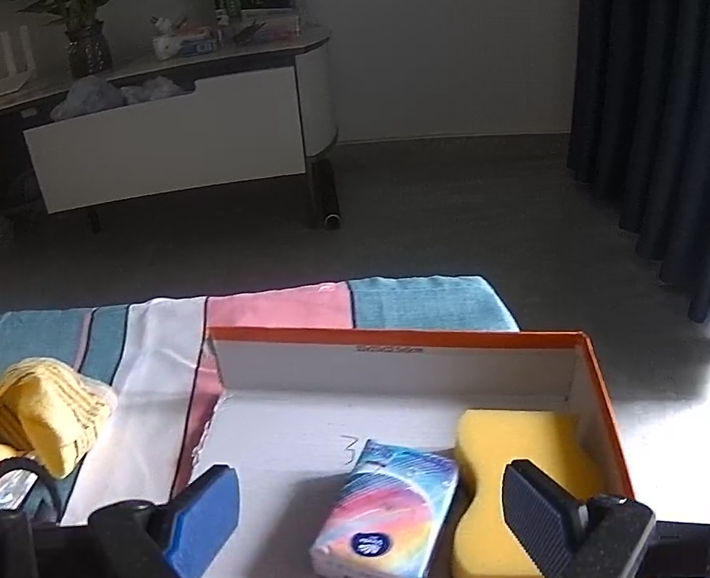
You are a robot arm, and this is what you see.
Input: What's the range from the camera to pixel (x=370, y=84)? A rough figure will do.
Output: 1.5 m
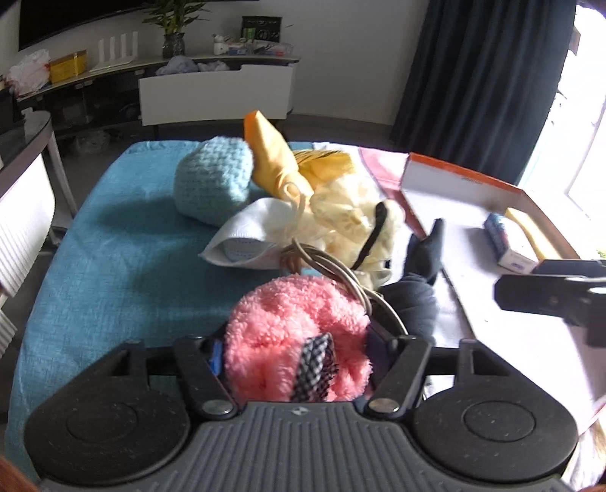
Input: What's the range from the camera to pixel (x=211, y=107)? A rough figure will do.
Output: 0.9 m
